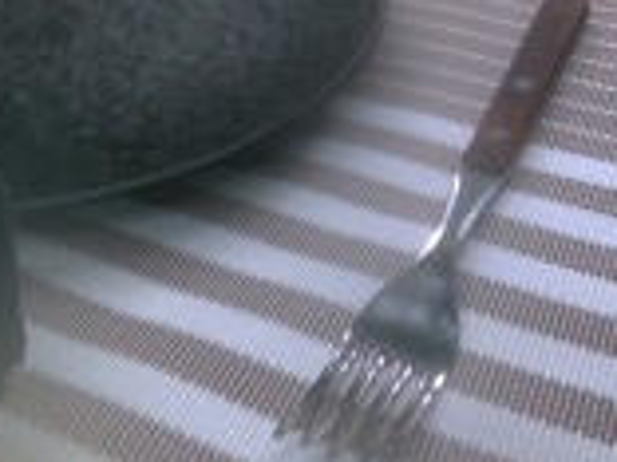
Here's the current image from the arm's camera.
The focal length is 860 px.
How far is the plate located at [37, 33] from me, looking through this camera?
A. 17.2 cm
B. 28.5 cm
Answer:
B
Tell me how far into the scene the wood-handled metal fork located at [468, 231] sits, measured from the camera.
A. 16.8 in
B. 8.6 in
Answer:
B
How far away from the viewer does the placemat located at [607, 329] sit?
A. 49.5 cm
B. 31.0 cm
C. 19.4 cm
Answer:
C
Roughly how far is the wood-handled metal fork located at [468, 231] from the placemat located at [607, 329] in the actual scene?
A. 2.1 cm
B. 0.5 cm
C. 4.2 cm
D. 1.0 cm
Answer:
C
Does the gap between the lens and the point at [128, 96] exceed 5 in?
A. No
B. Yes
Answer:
B
